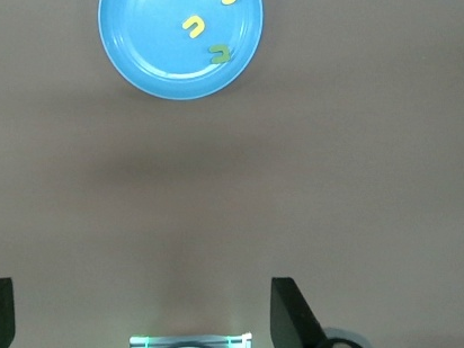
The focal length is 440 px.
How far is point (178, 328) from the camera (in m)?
0.691
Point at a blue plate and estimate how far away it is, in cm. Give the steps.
Location: (181, 3)
Opposite edges: (98, 16), (261, 16)
Apparent span = 261 - 98 = 163 px
Real span ~ 19.6 cm
Depth = focal length * real span / apparent span = 440 * 19.6 / 163 = 52.9 cm
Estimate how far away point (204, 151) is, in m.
0.599
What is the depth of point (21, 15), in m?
0.547
